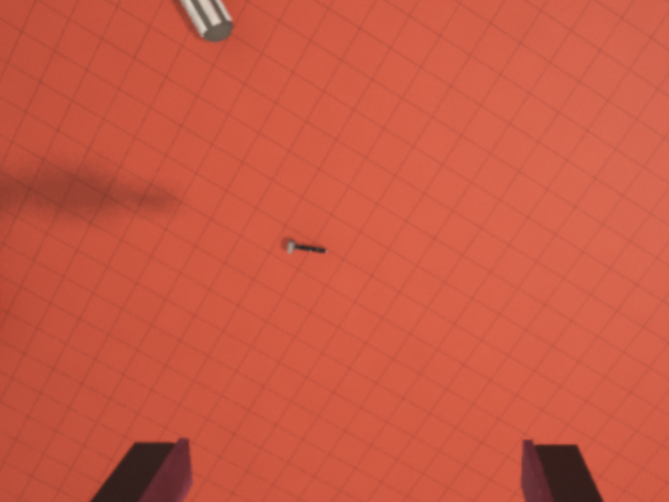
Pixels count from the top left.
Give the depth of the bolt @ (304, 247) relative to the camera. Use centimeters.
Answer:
28.4 centimeters
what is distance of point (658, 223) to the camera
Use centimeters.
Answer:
26.6 centimeters
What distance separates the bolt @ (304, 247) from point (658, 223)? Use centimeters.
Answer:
17.3 centimeters
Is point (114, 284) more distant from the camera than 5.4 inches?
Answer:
yes
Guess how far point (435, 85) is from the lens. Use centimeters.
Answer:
25.9 centimeters
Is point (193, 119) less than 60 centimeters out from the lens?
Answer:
yes
